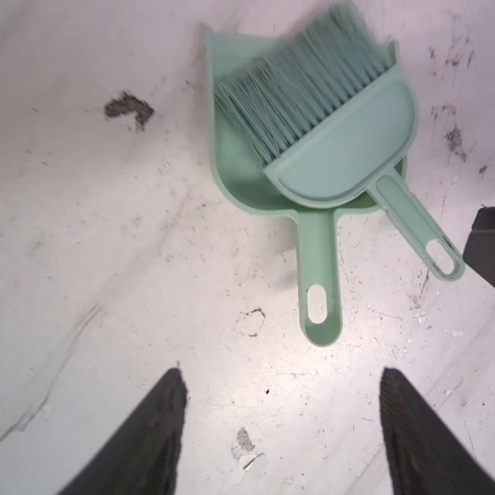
* **the green dustpan seen at column 242, row 180 fingertip range (cm):** 16.2
* **gripper line to the pale green brush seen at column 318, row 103, vertical (wrist cam) (cm; positive means up):** 4.5
* **the handle seen at column 315, row 250 separation from fingertips (cm):** 14.2
* **the pale green brush left-right relation to gripper:** right
